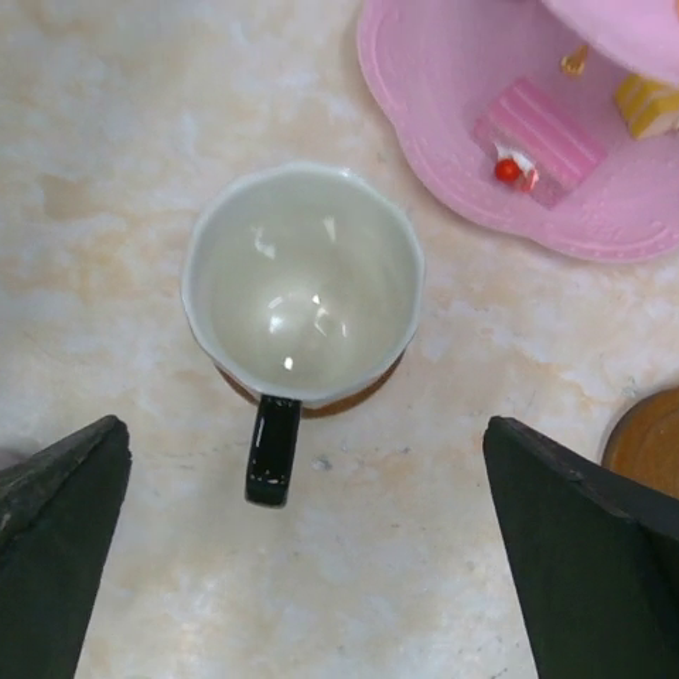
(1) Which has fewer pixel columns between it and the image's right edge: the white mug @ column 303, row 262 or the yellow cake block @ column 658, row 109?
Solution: the yellow cake block
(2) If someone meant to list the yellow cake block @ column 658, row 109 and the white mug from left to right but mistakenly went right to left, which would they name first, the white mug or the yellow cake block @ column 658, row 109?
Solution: the yellow cake block
